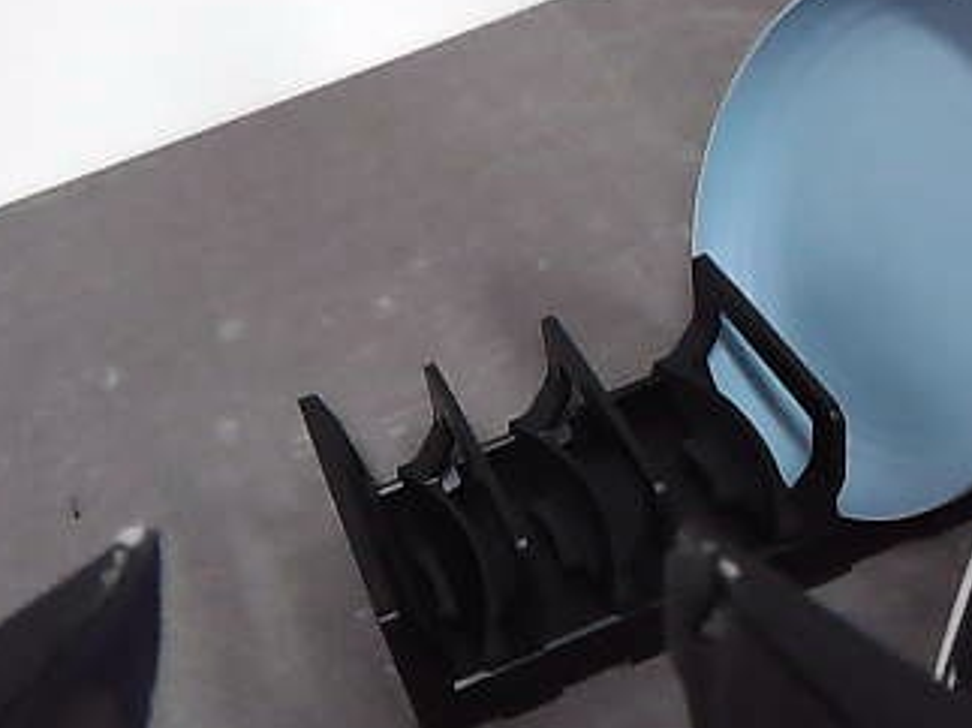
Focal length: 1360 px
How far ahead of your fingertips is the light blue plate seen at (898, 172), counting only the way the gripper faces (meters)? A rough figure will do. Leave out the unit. 0.39
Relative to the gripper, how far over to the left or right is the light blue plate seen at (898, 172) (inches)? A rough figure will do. right 7
